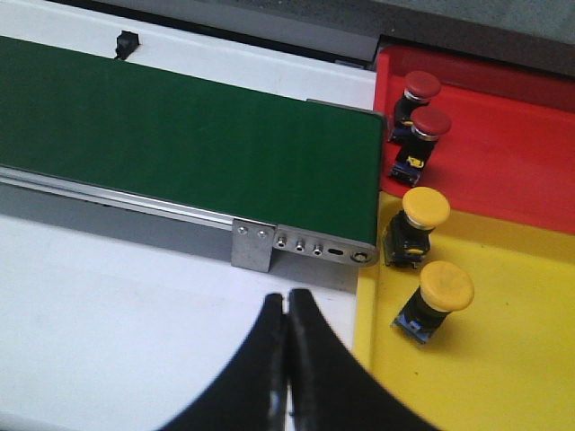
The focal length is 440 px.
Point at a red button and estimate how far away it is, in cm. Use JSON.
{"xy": [422, 84], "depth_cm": 44.2}
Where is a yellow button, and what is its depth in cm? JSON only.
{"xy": [446, 285], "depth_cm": 30.5}
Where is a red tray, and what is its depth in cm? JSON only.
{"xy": [504, 162], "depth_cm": 49.4}
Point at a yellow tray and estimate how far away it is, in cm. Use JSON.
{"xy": [496, 368], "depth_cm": 35.0}
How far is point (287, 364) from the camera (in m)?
0.090
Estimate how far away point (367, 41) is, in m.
0.557
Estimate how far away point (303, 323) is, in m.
0.093
